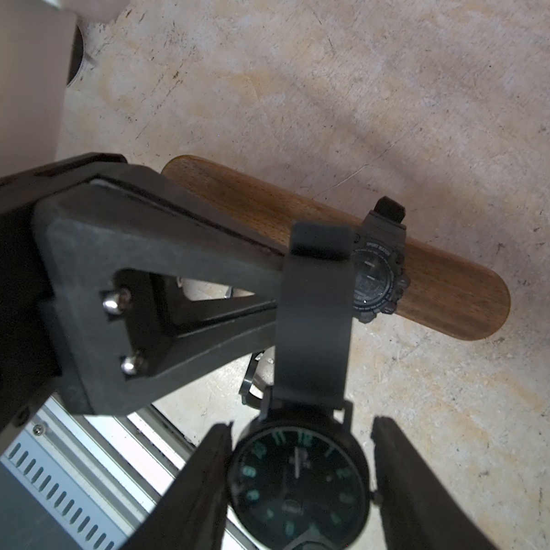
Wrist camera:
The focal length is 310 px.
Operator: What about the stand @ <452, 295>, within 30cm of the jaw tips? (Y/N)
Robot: Y.
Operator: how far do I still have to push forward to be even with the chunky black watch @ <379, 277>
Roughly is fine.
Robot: 11cm.
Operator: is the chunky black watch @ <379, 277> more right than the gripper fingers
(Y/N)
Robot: Y.
